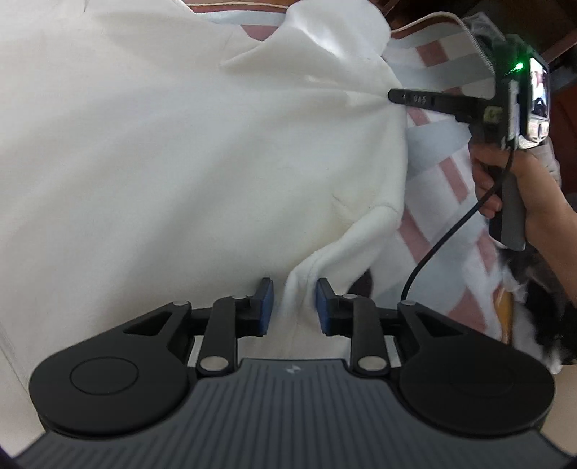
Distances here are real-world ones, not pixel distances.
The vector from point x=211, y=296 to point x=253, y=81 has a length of 17.7 cm.
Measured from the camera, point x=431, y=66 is 47.6 cm away.
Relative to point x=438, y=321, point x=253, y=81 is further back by 12.3 cm.
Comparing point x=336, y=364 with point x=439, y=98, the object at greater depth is point x=439, y=98.
